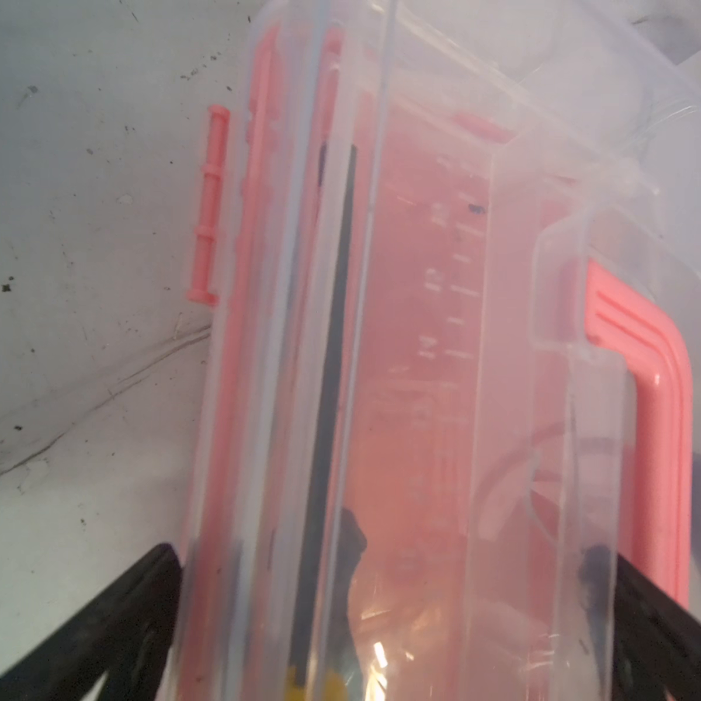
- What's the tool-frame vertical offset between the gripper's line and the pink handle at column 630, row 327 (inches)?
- In the wrist view, the vertical jog that puts the tool tip in line with the pink handle at column 630, row 327 is 2.1 in up.
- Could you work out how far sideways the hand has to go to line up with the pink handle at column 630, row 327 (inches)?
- In the left-right direction, the pink handle at column 630, row 327 is displaced from the claw by 2.0 in right.
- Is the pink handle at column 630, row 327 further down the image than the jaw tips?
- No.
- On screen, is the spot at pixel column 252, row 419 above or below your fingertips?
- In the photo, the spot at pixel column 252, row 419 is above the fingertips.
